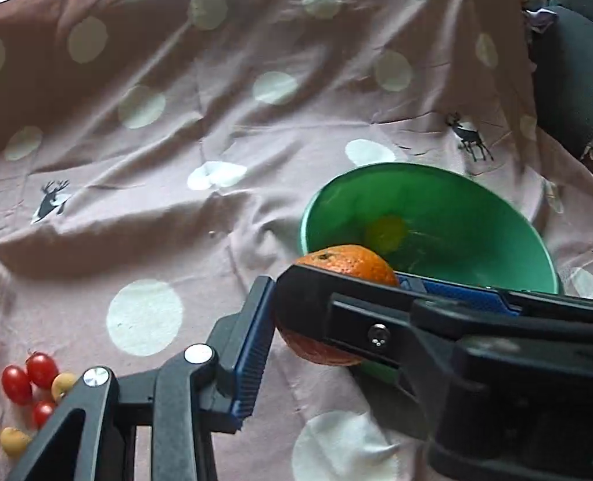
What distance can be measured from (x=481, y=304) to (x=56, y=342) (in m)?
0.294

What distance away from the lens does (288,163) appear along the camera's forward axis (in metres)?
0.410

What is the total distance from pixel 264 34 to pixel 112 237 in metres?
0.397

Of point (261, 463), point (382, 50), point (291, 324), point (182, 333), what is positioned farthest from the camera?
point (382, 50)

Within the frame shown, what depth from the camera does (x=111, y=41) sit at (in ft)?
1.374

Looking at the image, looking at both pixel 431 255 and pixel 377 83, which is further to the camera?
pixel 377 83

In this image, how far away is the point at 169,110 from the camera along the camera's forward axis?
42.8 centimetres

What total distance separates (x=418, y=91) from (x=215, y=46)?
32.9cm

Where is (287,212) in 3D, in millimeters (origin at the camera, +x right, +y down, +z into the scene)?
(-8, -26, 322)

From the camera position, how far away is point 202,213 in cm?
31.2

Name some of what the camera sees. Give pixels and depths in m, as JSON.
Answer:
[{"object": "pink dotted cloth", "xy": [157, 178], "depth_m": 0.365}, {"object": "dark sofa", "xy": [592, 74], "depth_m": 0.486}]

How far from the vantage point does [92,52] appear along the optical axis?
0.413 meters

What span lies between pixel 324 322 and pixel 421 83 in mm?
545

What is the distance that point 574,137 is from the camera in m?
0.500

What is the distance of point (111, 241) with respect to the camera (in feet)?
0.935

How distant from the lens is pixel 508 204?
27.6 cm

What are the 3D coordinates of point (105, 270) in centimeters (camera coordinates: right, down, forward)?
(-16.8, 3.0, 28.2)

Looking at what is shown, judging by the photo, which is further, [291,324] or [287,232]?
[287,232]
